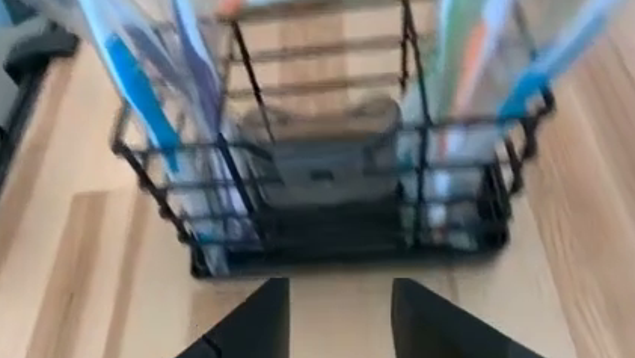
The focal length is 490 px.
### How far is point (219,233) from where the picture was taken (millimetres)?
It's about 226 mm away.

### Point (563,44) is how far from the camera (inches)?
That's 5.6 in.

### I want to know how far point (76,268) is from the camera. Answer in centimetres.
That's 26.6 cm.

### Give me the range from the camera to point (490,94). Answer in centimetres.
Its depth is about 16.3 cm.

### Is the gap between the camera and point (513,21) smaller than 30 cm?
Yes.

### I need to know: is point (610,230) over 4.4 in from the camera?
Yes.

